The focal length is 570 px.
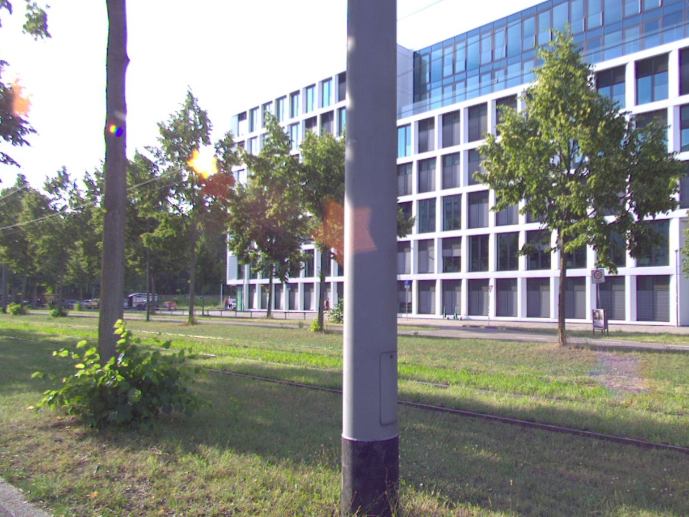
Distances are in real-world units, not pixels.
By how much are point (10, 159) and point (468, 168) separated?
35.8 m

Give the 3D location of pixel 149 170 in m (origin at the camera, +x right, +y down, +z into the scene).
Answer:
(-9.39, -4.15, 29.15)

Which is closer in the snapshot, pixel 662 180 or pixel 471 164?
pixel 662 180

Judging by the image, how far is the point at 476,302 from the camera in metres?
44.0

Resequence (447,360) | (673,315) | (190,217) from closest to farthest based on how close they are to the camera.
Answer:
(447,360) → (190,217) → (673,315)

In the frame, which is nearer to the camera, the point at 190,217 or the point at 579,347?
the point at 579,347

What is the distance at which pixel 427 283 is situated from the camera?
4775 cm

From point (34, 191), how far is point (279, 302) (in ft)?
89.0

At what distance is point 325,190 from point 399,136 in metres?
17.7

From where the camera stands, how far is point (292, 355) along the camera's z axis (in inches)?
549

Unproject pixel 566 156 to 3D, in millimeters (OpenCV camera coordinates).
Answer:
(6240, -2780, 15367)

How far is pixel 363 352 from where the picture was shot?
597 inches

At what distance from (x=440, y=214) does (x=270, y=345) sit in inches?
1261

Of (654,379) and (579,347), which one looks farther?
(579,347)

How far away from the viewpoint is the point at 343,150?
10.8 feet

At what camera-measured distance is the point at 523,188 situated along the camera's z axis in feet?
45.4

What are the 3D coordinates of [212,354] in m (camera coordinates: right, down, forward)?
(-3.37, 2.43, 15.10)

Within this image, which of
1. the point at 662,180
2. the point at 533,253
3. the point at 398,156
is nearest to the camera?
the point at 398,156

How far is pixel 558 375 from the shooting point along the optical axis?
9.85m

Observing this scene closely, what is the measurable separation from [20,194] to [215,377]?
47.9m

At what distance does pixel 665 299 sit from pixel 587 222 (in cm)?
2402

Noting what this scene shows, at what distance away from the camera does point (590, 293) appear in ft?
120

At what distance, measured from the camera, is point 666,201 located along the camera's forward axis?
11.6 meters
